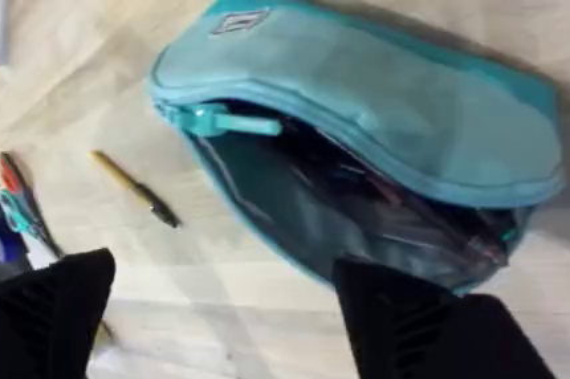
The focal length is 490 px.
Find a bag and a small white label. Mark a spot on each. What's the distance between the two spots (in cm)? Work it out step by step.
Bag: at (374, 141), depth ≈ 18.9 cm
Small white label: at (237, 21), depth ≈ 27.7 cm
Gap across the image ≈ 9.8 cm
Depth gap = 27.7 - 18.9 = 8.8 cm
Straight-line distance = sqrt(gap across the image^2 + depth gap^2) = sqrt(9.8^2 + 8.8^2) = 13.2 cm
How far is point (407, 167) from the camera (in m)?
0.185
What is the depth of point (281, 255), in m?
0.243
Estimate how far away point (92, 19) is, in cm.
44.8
